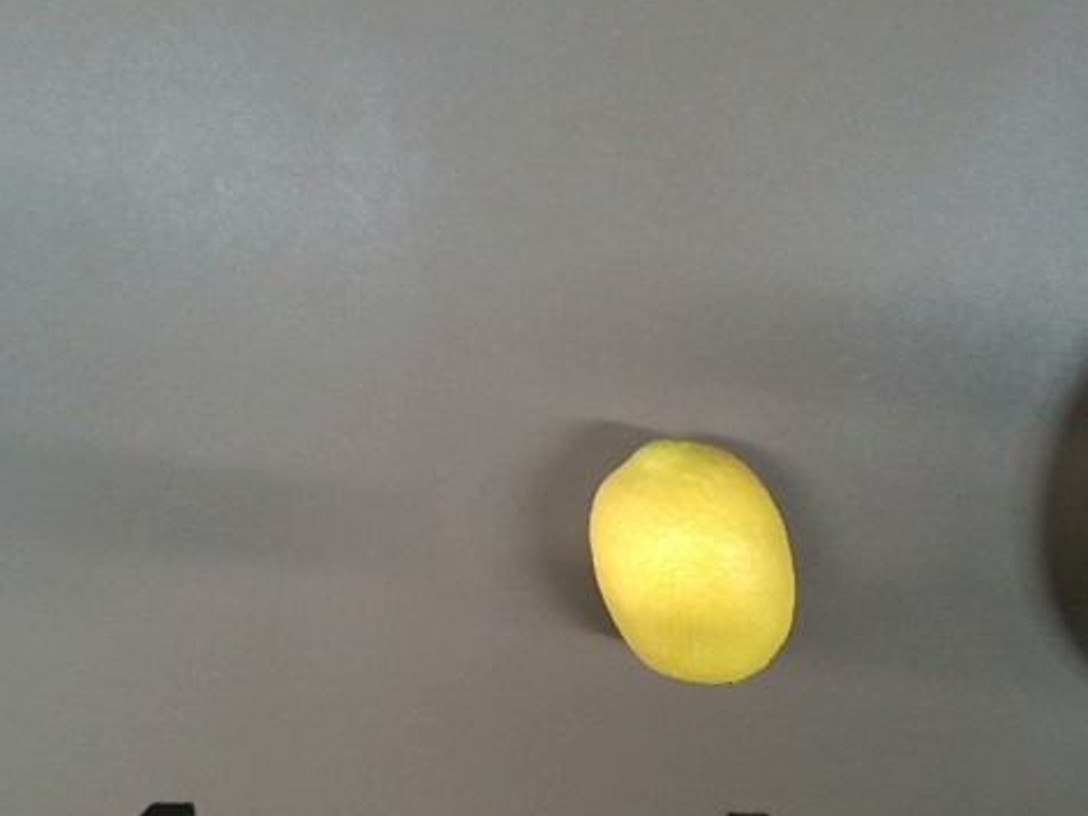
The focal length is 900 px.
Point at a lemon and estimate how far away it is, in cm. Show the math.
Location: (687, 535)
Edge pixels: (668, 440), (716, 682)
Span in pixels = sqrt((716 - 668)^2 + (682 - 440)^2) = 247 px
Actual span: about 7.9 cm
Depth = focal length * actual span / span in pixels = 900 * 7.9 / 247 = 28.8 cm
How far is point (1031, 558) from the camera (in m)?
0.323
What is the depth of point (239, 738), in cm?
36.0
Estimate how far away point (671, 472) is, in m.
0.273
